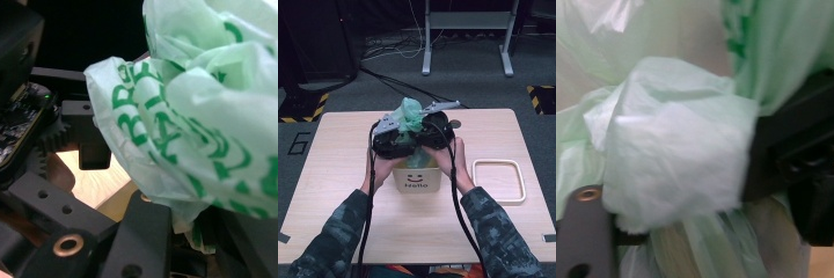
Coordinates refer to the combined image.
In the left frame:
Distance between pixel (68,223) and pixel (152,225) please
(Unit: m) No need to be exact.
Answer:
roughly 0.04 m
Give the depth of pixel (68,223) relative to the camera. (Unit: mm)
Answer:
Its depth is about 91 mm.
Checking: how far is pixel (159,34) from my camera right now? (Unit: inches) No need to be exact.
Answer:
Roughly 3 in.
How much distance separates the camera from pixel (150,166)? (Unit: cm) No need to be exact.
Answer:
Maybe 7 cm.
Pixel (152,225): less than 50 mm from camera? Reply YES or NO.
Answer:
NO
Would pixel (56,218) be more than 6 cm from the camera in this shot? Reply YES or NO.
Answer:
YES
